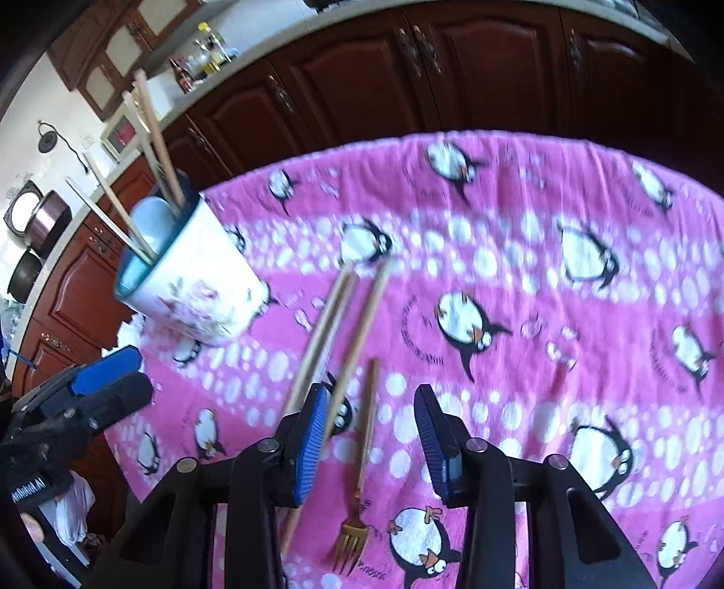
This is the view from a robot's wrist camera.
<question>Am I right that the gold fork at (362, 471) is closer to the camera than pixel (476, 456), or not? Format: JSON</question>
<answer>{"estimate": false}</answer>
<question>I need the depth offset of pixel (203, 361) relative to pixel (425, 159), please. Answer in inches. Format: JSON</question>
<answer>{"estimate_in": 1.7}</answer>
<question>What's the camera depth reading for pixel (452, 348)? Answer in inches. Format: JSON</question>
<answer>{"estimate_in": 6.8}</answer>
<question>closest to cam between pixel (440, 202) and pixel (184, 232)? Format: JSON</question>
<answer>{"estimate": "pixel (184, 232)"}</answer>
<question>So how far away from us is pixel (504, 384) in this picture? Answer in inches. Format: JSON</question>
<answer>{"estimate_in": 5.9}</answer>
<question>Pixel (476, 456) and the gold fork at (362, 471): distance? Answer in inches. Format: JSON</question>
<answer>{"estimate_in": 4.0}</answer>
